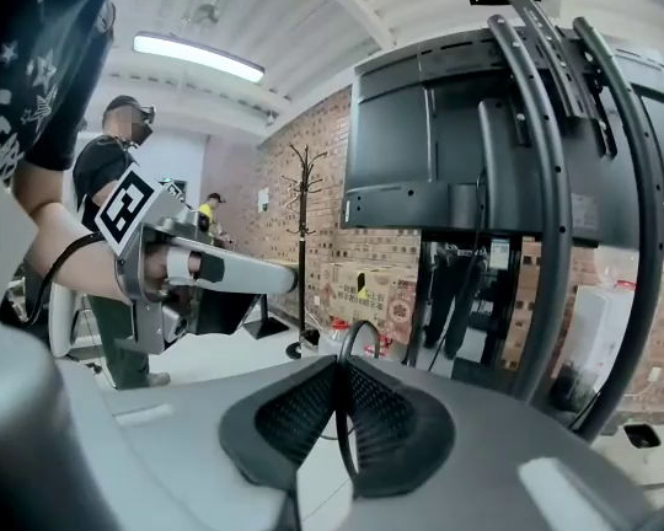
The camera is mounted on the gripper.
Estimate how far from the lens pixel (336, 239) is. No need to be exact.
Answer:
153 cm
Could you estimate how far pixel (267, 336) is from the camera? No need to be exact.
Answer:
174 cm
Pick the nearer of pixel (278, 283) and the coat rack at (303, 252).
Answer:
Pixel (278, 283)
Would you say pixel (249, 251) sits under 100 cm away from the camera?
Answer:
No
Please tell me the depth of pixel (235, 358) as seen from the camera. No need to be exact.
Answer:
133 cm
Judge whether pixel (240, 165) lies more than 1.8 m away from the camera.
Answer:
Yes
